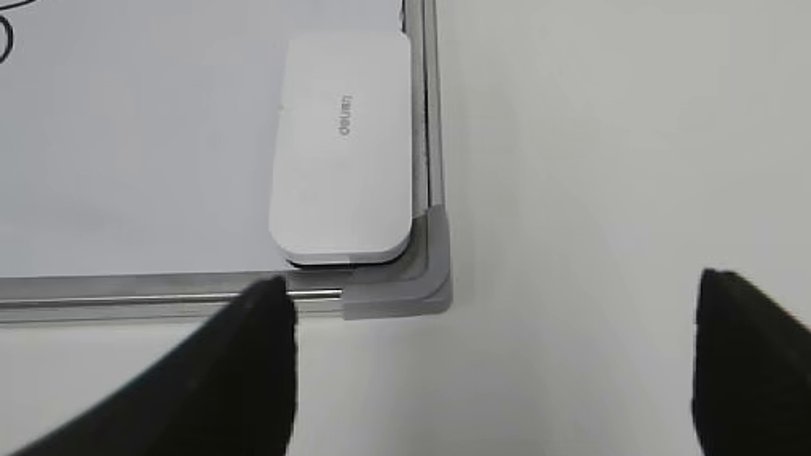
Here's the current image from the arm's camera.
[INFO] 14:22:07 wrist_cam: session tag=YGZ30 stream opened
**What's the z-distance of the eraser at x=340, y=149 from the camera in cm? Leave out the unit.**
34.6

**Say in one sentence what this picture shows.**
A white, rounded block, which looks like an eraser, rests on the corner of a metal-framed whiteboard, with two dark gripper fingers in the foreground.

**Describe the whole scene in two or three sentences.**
Part of a whiteboard with a silver frame and a grey plastic corner lies against a plain, pale surface, and a few black marker lines show at its upper left. A white block with rounded corners and small grey lettering sits near the board's corner. Two blurry black gripper fingers reach in from the lower left and lower right.

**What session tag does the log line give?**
The session tag is YGZ30.

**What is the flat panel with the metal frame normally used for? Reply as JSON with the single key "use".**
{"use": "writing and drawing with erasable markers"}

